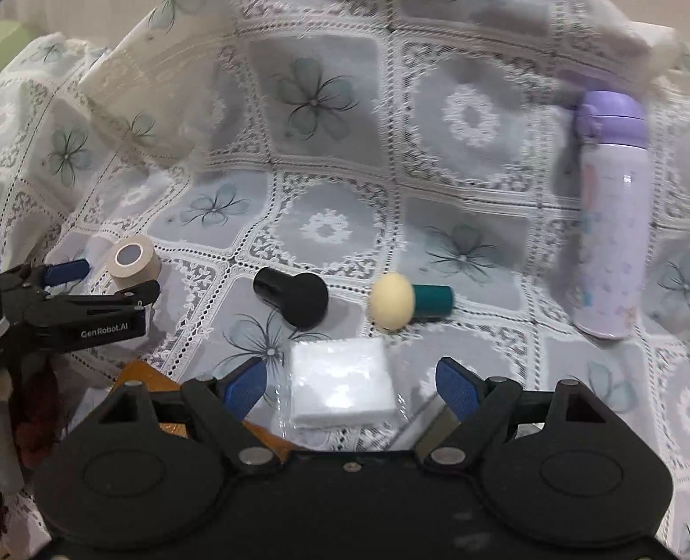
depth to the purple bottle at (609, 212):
17.5 centimeters
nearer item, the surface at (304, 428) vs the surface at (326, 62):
The surface at (304, 428)
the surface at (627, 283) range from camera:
17.7 centimeters
